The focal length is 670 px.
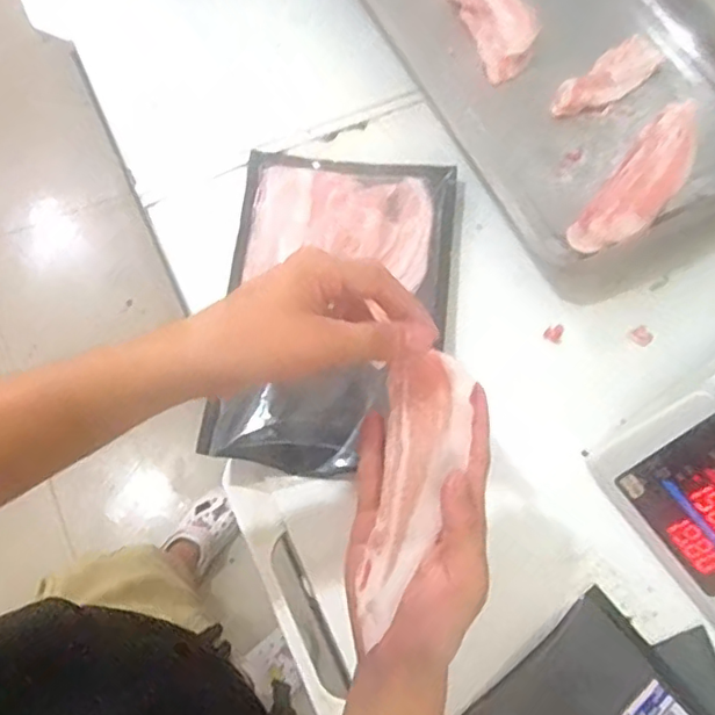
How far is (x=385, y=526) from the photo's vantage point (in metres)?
0.404

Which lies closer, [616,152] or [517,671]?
[517,671]

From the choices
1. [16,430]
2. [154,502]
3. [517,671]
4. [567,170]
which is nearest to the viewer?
[16,430]

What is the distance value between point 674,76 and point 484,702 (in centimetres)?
63.3

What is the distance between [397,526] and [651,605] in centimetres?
26.3

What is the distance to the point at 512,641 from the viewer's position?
0.519 m

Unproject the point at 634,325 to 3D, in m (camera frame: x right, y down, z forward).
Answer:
(0.250, -0.029, 0.606)

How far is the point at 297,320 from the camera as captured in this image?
0.375 metres

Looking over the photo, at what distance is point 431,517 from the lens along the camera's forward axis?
399mm

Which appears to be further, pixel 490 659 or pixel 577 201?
pixel 577 201

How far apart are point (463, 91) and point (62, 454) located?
1.720ft

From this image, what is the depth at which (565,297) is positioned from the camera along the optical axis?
0.615 m

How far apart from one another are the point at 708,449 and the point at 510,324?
0.623ft

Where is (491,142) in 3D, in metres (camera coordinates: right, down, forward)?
(0.133, -0.213, 0.664)

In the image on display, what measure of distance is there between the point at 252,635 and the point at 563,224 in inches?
44.57

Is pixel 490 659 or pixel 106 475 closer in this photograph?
pixel 490 659

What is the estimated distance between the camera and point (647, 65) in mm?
700

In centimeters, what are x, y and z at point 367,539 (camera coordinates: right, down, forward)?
(0.6, 11.2, 41.3)

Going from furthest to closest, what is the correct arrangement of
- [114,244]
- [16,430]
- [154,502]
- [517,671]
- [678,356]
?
[114,244] > [154,502] > [678,356] > [517,671] > [16,430]

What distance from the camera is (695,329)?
60.5 cm

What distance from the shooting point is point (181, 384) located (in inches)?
14.13

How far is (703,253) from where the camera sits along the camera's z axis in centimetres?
63.3

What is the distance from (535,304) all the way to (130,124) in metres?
0.433
